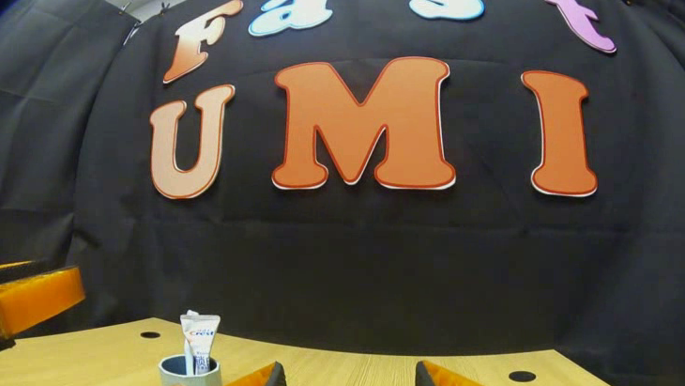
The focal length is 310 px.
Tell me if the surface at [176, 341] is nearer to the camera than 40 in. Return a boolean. True
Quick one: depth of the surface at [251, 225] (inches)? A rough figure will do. About 23 in from the camera.
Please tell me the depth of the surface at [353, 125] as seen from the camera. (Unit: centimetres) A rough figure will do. Maybe 55 cm.
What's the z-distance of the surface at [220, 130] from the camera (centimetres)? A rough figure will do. Its depth is about 62 cm.
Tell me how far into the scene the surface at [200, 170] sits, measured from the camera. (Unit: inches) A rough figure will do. Somewhere near 25 in.
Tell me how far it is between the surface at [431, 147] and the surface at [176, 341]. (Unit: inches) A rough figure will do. Around 28 in, point to point.
